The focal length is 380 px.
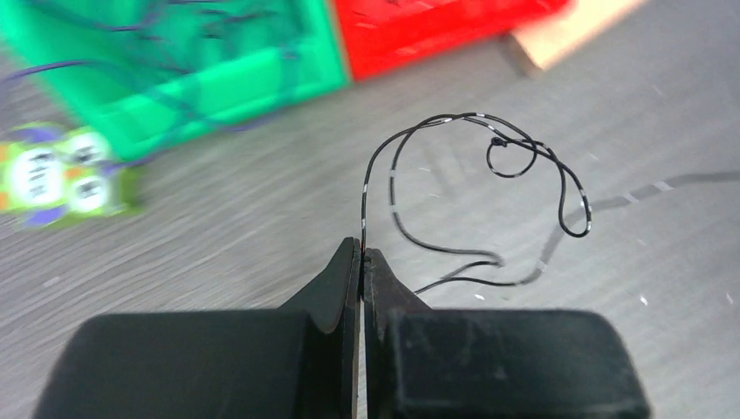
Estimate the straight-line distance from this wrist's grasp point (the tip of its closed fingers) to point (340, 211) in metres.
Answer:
0.07

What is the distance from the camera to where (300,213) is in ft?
0.70

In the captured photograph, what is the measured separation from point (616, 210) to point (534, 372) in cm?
22.5

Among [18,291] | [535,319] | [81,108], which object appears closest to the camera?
[535,319]

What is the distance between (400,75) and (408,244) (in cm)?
9.8

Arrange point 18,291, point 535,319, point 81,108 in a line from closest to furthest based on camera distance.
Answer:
point 535,319 < point 81,108 < point 18,291

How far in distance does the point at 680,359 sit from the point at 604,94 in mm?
157

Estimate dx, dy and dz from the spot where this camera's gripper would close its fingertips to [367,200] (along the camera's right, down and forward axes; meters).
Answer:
(0.002, -0.024, 0.065)

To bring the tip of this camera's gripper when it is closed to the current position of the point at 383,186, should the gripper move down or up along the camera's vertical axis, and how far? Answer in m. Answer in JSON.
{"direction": "up", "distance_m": 0.032}

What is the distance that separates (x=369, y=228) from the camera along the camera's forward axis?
213mm

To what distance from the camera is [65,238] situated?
21.0 cm

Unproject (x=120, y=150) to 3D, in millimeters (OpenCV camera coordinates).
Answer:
(-119, -29, 179)

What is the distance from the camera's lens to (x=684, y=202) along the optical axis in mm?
216

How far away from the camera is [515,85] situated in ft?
0.72

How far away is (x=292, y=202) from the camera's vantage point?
0.21 meters

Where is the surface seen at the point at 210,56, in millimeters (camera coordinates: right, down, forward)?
(-91, -88, 213)

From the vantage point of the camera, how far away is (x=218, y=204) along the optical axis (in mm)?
213

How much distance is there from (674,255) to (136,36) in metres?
0.33

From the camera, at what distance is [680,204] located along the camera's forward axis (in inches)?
8.52

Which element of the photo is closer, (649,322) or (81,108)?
(81,108)

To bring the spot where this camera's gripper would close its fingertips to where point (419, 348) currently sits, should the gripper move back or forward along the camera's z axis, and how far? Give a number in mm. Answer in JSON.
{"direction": "back", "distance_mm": 117}

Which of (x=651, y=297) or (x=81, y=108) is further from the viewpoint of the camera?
(x=651, y=297)

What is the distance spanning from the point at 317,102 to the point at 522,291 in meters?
0.16

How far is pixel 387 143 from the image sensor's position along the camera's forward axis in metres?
0.22

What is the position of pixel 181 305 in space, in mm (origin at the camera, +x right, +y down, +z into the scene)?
(-106, 53, 209)

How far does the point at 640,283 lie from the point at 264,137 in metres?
0.23
